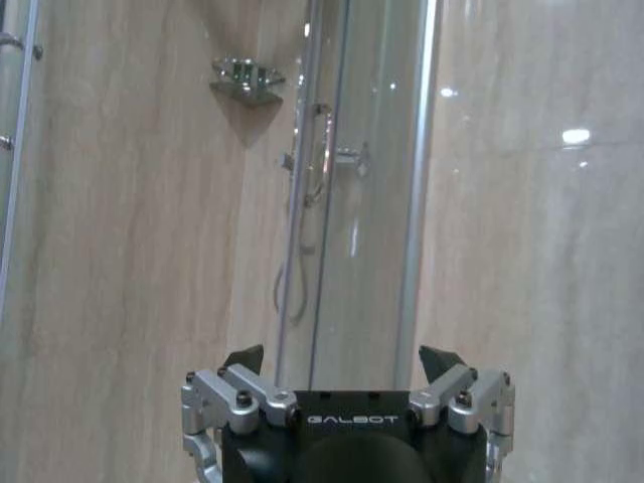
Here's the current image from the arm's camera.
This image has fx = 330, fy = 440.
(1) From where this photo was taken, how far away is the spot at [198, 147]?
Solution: Around 1.332 m.
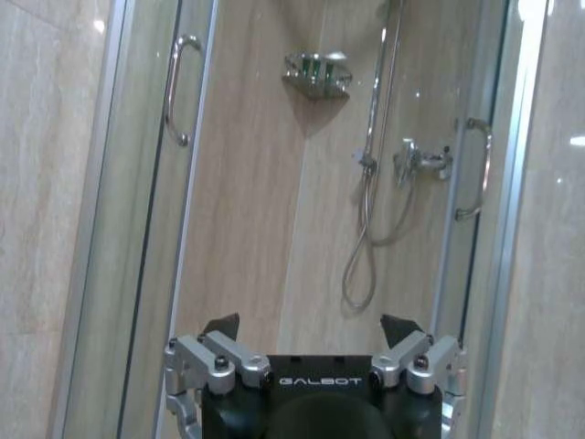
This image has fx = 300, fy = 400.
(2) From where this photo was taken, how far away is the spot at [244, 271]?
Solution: Around 1.261 m.
